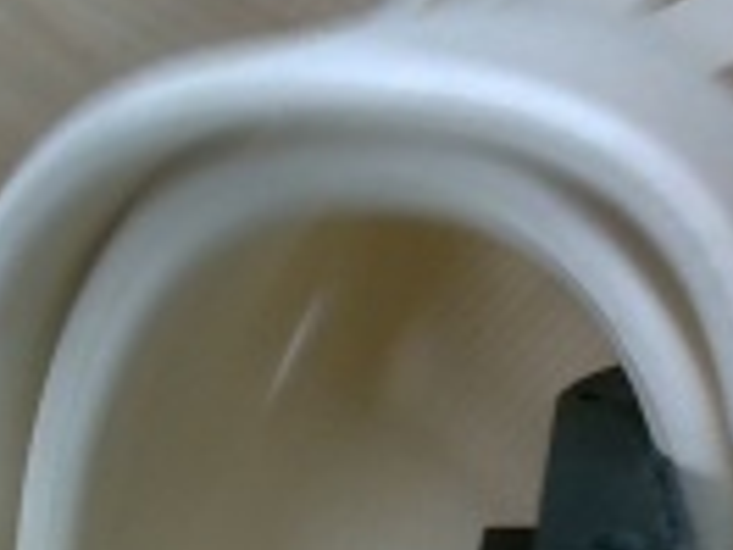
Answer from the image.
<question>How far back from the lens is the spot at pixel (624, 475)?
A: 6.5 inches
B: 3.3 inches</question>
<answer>B</answer>
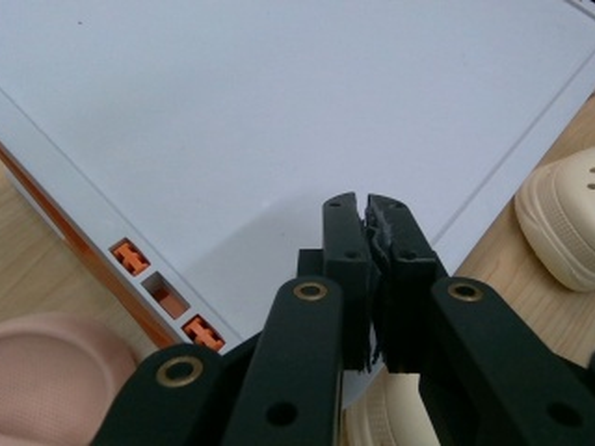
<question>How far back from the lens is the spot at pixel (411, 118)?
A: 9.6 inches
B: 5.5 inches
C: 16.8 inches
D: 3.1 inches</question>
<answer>B</answer>
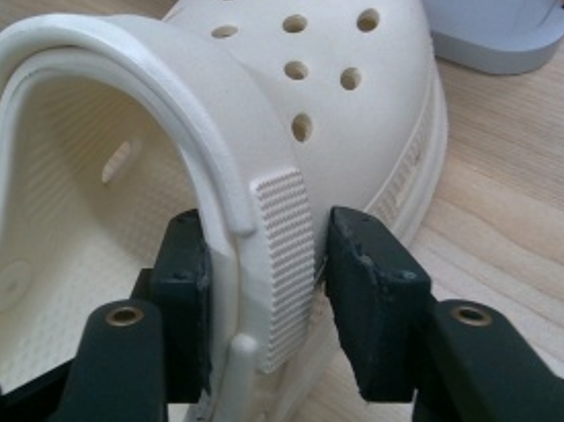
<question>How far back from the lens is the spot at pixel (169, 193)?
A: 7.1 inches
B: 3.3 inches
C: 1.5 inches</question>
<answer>A</answer>
